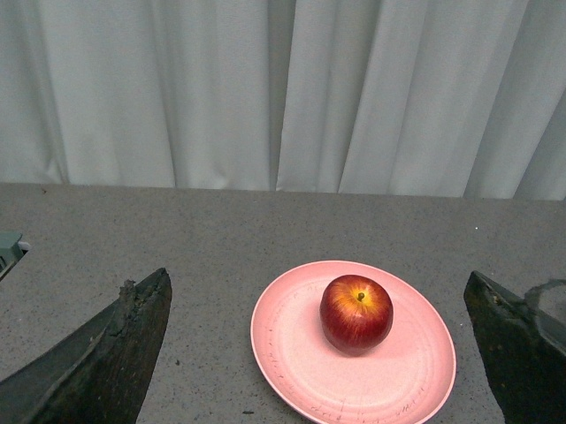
which one closer to gripper, the apple located at (356, 306) or the plate located at (400, 383)?
Answer:
the apple
